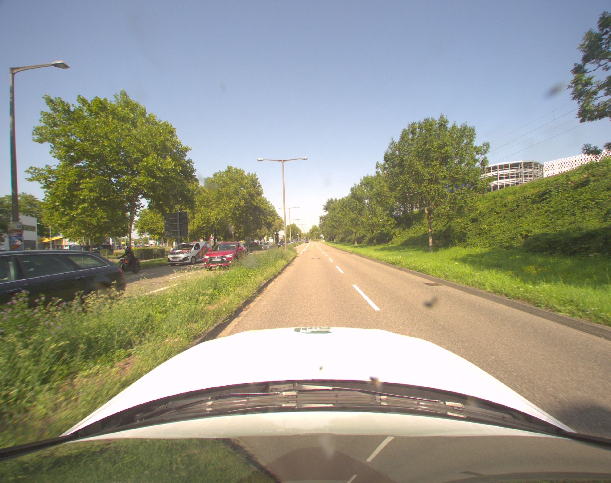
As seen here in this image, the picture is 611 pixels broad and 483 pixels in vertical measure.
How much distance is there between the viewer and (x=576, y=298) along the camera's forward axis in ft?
14.1

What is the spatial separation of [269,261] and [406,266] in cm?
670

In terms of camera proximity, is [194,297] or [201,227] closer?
[194,297]

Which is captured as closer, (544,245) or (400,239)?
(544,245)

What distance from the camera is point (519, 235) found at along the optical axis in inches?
495

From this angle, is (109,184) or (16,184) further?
(109,184)

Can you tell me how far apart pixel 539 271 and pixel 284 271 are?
9631 millimetres

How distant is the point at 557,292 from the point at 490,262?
591 centimetres

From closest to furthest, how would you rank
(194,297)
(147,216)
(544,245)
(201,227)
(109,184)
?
(194,297) → (544,245) → (109,184) → (147,216) → (201,227)

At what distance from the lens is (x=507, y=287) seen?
5.72 metres

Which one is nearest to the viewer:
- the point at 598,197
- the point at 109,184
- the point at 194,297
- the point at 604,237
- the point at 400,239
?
the point at 194,297

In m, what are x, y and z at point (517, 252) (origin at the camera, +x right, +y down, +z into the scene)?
(10.34, 0.59, 11.36)

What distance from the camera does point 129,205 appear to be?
60.3ft

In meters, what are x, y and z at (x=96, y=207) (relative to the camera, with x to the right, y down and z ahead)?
(-17.45, -2.64, 18.67)

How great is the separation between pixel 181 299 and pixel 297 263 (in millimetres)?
11122

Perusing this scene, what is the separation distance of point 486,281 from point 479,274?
95 cm

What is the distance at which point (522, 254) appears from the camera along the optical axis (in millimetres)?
10621

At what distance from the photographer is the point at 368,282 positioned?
27.2ft

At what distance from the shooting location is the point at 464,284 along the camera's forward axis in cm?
690

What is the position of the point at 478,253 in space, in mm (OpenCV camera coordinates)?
(9046, 724, 12261)

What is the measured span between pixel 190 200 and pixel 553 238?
2379 cm

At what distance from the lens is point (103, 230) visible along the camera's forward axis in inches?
1473

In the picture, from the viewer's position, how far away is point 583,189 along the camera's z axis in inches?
513
